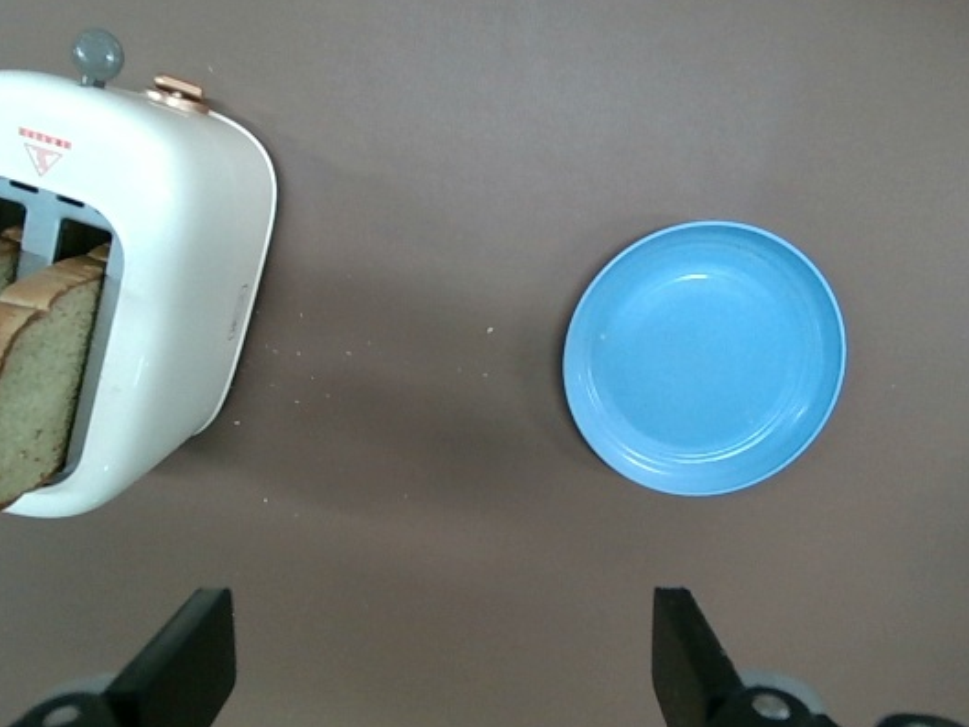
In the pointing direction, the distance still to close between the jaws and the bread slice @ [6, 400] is 133 millimetres.
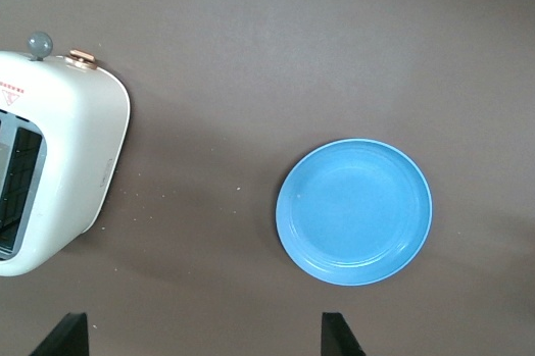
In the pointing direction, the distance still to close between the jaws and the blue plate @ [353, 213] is 366 millimetres.
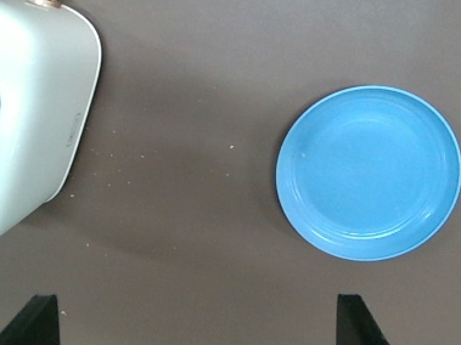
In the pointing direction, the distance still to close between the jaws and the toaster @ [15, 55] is 211 millimetres.
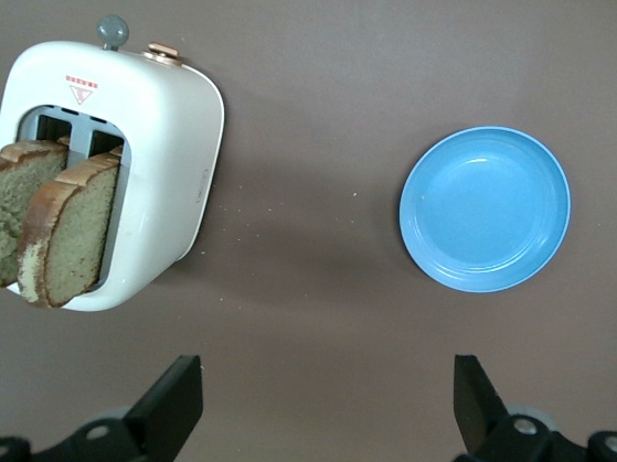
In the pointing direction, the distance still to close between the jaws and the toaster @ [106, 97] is 174 millimetres.
